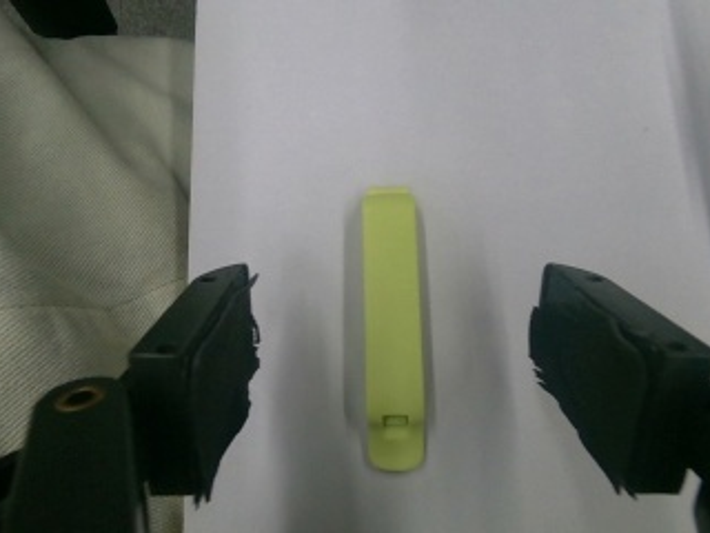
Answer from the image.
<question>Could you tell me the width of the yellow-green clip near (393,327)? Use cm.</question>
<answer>~1.3 centimetres</answer>
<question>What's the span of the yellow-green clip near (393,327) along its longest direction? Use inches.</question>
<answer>~2.7 inches</answer>
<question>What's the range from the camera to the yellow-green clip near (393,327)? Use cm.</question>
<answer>~11.2 centimetres</answer>
